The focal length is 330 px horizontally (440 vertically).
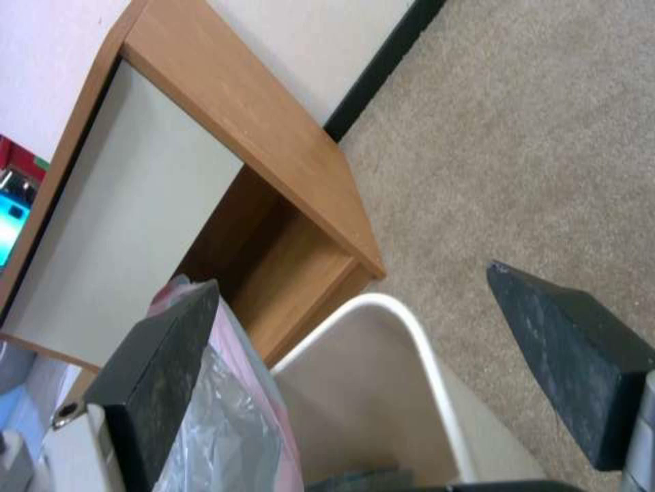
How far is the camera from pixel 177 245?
478mm

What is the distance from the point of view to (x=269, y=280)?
722 mm

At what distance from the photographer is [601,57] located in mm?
471

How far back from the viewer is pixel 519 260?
43.7cm

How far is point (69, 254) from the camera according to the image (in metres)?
0.435

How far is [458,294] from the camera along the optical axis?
0.480 m

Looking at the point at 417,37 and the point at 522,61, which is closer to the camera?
the point at 522,61

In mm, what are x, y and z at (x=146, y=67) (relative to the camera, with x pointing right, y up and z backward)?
(-194, 143, -350)

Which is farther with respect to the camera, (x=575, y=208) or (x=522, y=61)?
(x=522, y=61)

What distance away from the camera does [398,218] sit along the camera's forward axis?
2.032 feet

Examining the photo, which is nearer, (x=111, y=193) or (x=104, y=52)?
(x=104, y=52)

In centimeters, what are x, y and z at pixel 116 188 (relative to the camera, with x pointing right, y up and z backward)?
(-26.4, 5.5, -40.9)

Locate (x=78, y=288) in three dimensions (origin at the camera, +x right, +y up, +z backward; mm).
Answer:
(-354, -44, -465)

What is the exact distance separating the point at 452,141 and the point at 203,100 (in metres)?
0.431

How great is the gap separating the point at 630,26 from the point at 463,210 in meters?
0.285

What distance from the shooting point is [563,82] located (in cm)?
49.7

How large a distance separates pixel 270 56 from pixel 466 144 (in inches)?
17.28

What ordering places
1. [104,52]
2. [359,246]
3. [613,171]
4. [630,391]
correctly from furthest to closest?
[359,246] > [613,171] > [104,52] > [630,391]

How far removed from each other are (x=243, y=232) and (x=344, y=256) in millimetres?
377

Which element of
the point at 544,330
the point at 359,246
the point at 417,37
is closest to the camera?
the point at 544,330

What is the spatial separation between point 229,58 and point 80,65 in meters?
0.345

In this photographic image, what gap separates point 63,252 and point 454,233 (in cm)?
55.8

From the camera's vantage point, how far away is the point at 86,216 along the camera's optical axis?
0.416 meters
